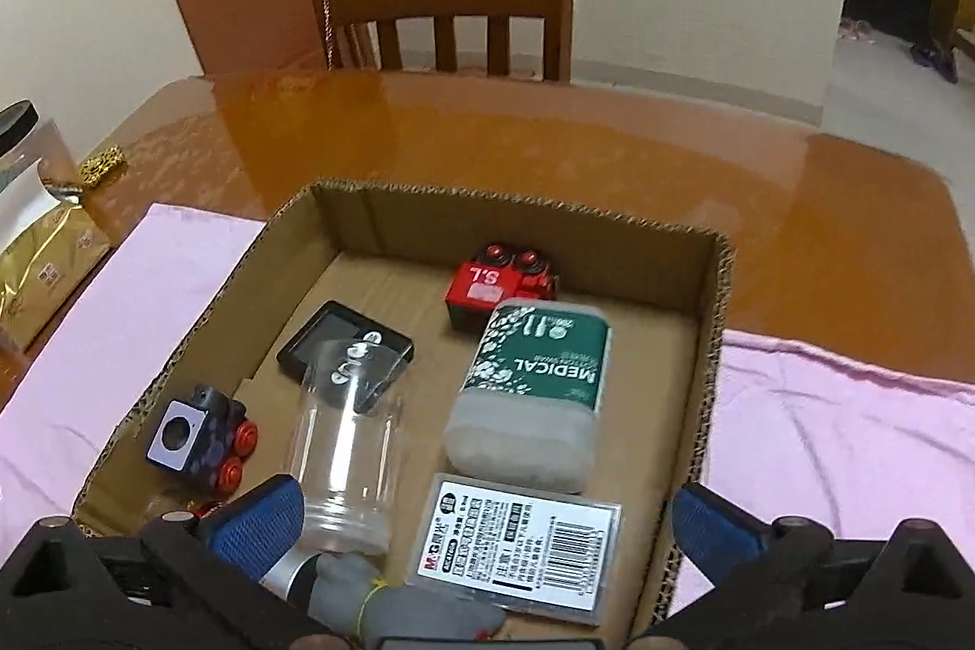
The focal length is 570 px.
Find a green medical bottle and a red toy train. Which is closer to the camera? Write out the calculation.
Green medical bottle: pixel (536, 385), depth ≈ 24.3 cm
Red toy train: pixel (501, 281), depth ≈ 30.9 cm
Depths: 24.3 < 30.9
Closer to the camera: green medical bottle
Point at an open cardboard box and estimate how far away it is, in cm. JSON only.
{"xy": [524, 204], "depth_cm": 30.0}
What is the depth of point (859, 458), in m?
0.26
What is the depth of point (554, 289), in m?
0.32
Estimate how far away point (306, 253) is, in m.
0.35
